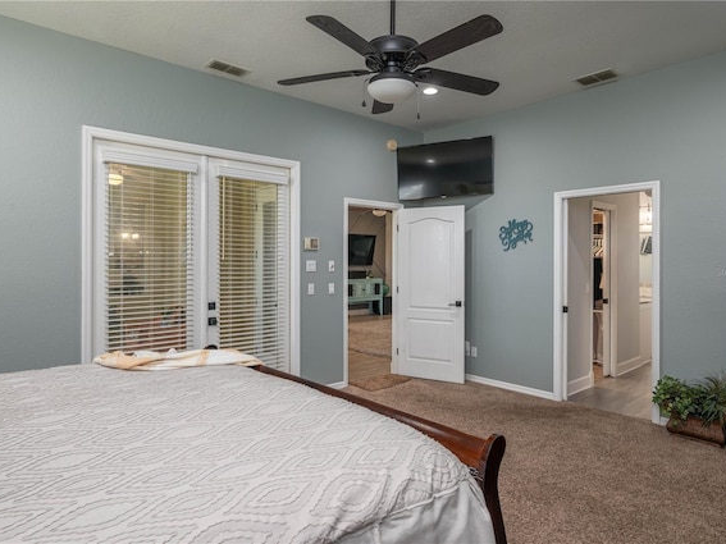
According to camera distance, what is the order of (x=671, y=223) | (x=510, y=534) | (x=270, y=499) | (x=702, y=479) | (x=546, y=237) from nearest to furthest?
(x=270, y=499)
(x=510, y=534)
(x=702, y=479)
(x=671, y=223)
(x=546, y=237)

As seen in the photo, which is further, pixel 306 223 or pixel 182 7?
pixel 306 223

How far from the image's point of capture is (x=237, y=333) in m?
4.01

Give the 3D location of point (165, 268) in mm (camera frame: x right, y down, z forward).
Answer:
(-1640, -32, 3574)

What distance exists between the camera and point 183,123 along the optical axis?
362cm

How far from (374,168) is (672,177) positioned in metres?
2.83

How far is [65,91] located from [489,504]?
12.0ft

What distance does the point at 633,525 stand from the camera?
2251 millimetres

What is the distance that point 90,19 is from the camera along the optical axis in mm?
2902

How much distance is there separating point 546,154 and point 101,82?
407 centimetres

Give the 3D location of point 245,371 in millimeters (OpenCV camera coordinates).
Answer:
(-579, 490, 2120)

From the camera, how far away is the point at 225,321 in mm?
3928

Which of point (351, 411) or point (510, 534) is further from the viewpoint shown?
point (510, 534)

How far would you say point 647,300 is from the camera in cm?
618

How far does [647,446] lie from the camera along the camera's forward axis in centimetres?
327

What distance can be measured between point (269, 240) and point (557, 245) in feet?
9.42

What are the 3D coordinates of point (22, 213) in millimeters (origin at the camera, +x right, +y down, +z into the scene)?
(-2319, -401, 2904)

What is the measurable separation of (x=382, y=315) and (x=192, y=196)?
300 inches

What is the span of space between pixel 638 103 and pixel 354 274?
25.9ft

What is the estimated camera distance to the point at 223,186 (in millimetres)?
3900

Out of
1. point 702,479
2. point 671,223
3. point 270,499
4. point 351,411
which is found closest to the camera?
point 270,499

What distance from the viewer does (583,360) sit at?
498cm

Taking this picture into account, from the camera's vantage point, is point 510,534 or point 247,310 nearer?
point 510,534
